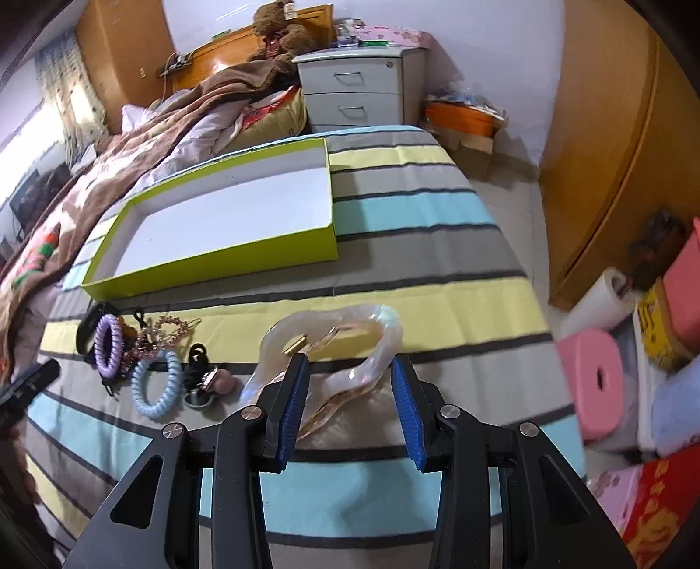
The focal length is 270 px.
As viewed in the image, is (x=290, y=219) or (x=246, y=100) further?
(x=246, y=100)

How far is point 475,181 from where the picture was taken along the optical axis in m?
1.051

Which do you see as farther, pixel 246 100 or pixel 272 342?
pixel 246 100

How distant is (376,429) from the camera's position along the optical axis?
0.130 meters

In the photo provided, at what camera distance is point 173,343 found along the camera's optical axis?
0.530 ft

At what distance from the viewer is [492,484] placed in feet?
0.335

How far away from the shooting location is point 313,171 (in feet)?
0.886

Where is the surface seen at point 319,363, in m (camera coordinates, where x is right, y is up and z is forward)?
(-0.017, -0.040, 0.154)

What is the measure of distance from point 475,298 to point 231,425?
159 mm

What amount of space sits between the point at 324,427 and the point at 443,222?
0.578ft

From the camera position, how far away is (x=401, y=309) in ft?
0.552

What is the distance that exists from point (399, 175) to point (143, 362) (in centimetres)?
28.6

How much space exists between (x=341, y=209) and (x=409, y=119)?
88.8 centimetres

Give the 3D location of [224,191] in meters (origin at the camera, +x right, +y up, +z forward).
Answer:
(-0.143, 0.119, 0.273)

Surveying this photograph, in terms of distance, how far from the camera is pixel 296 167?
0.272 metres

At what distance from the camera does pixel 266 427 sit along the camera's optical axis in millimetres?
73

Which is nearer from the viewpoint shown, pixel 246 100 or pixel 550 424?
pixel 550 424

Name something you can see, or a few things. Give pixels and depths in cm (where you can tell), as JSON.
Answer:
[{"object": "light-blue coil hair tie", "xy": [155, 387]}, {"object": "paper roll", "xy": [603, 298]}, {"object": "pink stool", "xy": [600, 381]}, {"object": "purple coil tie", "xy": [108, 342]}, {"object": "grey nightstand", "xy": [359, 88], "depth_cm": 73.2}, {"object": "empty lime-green box", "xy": [218, 258], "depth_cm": 17.8}]
